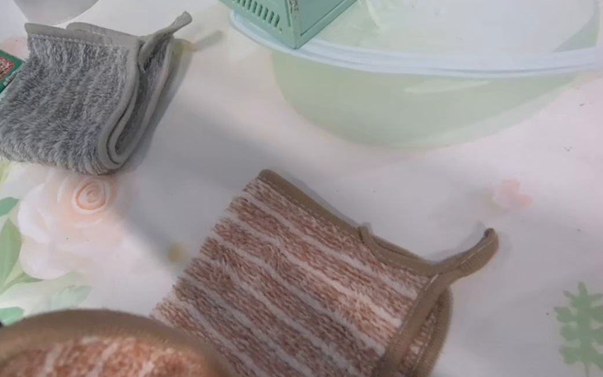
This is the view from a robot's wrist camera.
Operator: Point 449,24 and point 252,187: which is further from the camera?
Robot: Point 449,24
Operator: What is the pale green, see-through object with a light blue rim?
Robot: A plastic basin or tub.
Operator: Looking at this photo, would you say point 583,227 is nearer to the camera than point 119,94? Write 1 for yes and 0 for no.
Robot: 1
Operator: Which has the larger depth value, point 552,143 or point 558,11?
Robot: Point 558,11
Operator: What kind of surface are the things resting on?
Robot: They are on a pale surface printed with flowers and green leaves.
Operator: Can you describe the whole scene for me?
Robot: A folded grey cloth and brown-and-white striped cloths with tan edging lie on a pale floral surface. Behind them is a translucent green container with a light blue rim, with a mint green slotted object by its edge. Part of another striped item with a tan edge shows in the lower left corner.
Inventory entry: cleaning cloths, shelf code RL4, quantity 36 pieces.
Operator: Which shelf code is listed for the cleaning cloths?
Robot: The shelf code listed for the cleaning cloths is RL4.
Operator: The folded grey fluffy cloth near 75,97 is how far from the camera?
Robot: 0.278 m
